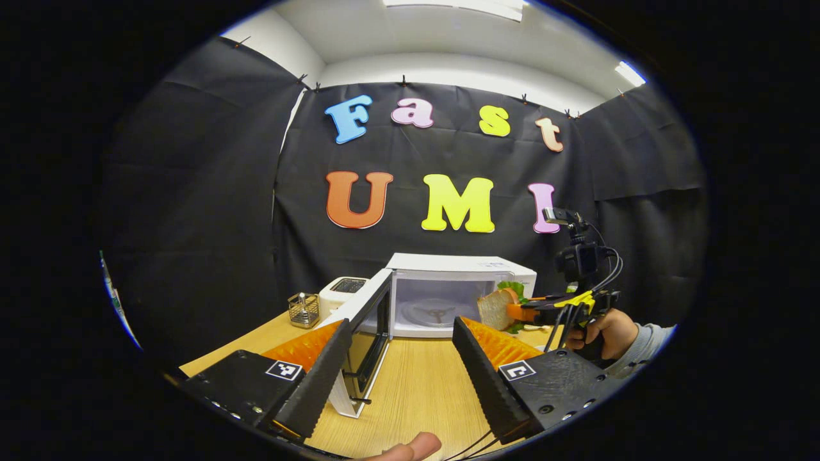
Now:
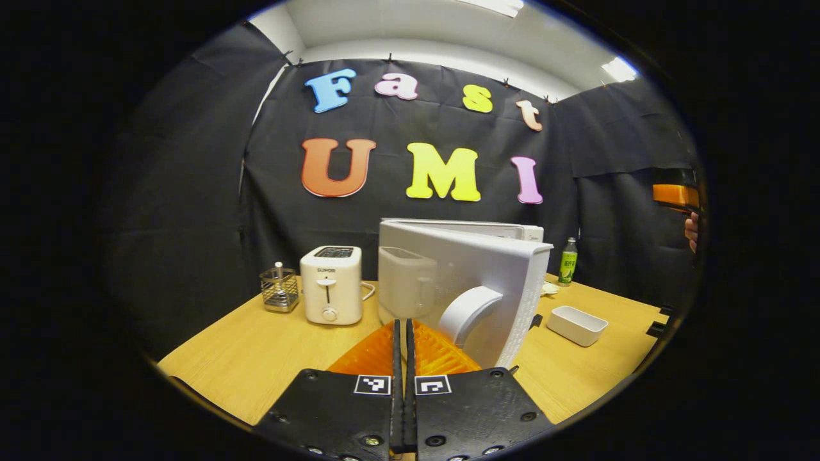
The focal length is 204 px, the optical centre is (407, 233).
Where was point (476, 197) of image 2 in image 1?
[490, 228]
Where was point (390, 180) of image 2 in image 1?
[407, 213]
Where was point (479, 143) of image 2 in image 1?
[495, 170]
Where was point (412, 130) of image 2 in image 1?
[428, 160]
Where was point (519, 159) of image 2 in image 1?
[537, 185]
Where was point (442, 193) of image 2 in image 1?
[456, 225]
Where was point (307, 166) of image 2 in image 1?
[331, 199]
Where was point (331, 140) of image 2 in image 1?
[352, 173]
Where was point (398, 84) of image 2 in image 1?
[414, 111]
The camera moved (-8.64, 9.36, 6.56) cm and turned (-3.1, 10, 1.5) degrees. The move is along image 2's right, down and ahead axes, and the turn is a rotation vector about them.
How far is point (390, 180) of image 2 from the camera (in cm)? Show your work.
Same point in image 1: (407, 213)
Lens distortion: too large to triangulate
Depth ≈ 78.5 cm
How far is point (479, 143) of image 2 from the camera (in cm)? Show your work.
Same point in image 1: (495, 170)
Lens distortion: too large to triangulate
Depth ≈ 85.2 cm
